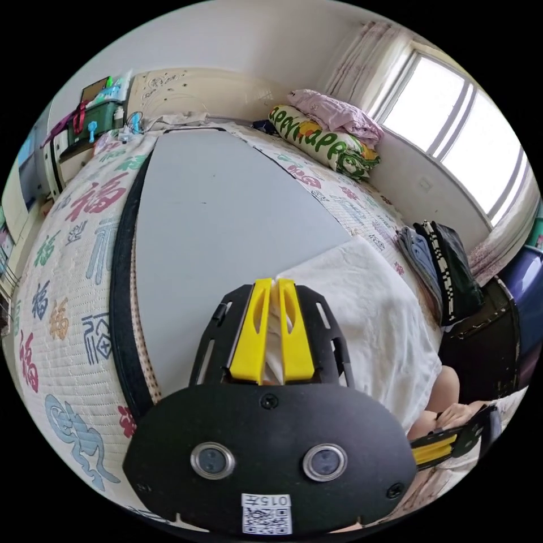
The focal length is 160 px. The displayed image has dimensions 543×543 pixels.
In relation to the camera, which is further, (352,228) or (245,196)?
(352,228)

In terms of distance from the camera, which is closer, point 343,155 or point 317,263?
point 317,263

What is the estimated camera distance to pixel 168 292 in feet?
0.83

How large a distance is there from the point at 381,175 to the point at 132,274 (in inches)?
95.74

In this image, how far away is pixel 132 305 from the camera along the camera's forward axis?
0.727 ft

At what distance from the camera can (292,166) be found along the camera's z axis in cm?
89.5

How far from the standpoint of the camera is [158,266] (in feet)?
0.90

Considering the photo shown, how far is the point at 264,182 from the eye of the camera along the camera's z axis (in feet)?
1.91

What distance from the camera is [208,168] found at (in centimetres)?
54.7

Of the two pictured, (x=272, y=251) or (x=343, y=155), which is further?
(x=343, y=155)

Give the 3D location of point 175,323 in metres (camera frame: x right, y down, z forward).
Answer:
(-0.165, 0.078, 0.232)

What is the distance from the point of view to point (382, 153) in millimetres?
1323

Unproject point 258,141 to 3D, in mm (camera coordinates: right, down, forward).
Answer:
(-142, -1252, 1150)

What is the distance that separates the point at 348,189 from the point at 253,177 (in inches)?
33.46

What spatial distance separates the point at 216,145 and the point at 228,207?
0.74 m

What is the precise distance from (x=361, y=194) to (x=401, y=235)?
0.61 m

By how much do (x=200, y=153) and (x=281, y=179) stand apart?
0.47 metres

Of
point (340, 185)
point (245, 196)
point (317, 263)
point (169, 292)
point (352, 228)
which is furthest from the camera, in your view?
point (340, 185)

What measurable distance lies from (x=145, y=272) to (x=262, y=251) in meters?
0.26

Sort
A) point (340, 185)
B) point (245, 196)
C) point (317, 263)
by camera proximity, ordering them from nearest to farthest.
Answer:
1. point (317, 263)
2. point (245, 196)
3. point (340, 185)

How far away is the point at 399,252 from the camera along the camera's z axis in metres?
0.73

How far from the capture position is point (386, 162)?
134.4 centimetres

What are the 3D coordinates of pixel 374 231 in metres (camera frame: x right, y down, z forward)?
(0.547, -0.246, 0.738)
